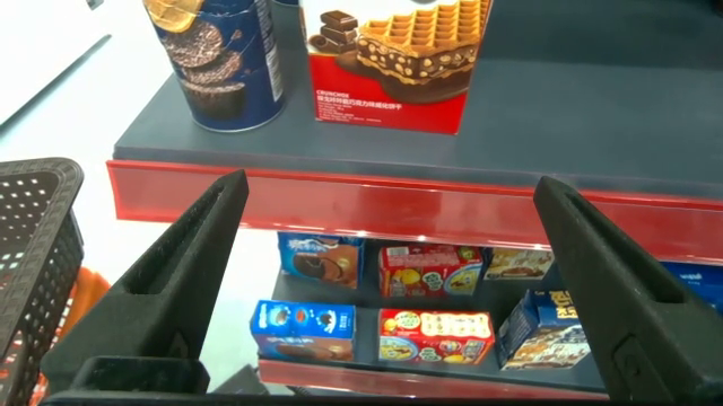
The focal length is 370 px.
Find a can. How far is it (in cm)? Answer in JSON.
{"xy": [215, 33], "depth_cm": 19.4}
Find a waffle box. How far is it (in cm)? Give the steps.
Pixel: (392, 50)
Endpoints: (310, 67), (473, 67)
Span in pixels = 473 - 310 = 163 px
Actual span ~ 9.2 cm
Depth = focal length * actual span / span in pixels = 370 * 9.2 / 163 = 20.9 cm
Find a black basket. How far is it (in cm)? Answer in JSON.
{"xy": [41, 243], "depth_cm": 25.0}
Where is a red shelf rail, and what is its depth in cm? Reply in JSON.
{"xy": [365, 206], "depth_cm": 22.2}
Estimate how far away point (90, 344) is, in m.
0.07
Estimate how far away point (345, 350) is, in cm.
49.6
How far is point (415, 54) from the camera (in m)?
0.20
